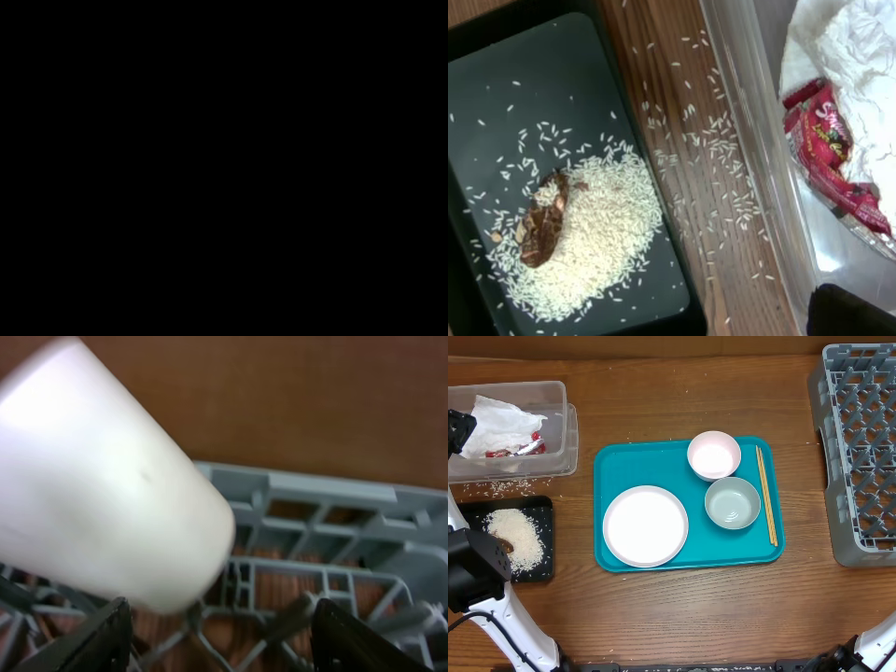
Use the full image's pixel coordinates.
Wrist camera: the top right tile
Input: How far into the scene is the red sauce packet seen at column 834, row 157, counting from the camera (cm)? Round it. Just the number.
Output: 29
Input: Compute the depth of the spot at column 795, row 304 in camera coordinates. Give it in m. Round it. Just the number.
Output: 0.33
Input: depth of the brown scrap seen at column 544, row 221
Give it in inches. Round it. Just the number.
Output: 11
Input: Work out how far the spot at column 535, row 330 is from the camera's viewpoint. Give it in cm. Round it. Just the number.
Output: 33
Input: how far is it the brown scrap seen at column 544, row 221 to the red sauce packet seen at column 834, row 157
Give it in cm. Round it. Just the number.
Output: 21
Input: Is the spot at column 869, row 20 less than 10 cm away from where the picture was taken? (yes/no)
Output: no
